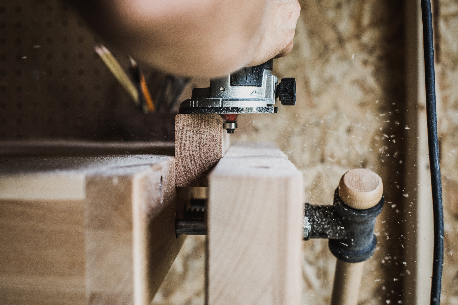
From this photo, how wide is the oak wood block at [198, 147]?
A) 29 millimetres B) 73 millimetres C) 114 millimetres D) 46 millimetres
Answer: D) 46 millimetres
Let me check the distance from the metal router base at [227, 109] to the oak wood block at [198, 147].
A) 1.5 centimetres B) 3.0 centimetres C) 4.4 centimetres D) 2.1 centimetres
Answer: C) 4.4 centimetres
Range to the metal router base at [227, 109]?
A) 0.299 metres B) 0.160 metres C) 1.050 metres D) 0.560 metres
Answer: A) 0.299 metres
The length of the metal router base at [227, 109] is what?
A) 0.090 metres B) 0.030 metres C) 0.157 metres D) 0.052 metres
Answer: A) 0.090 metres
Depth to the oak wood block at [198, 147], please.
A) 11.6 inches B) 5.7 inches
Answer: A) 11.6 inches
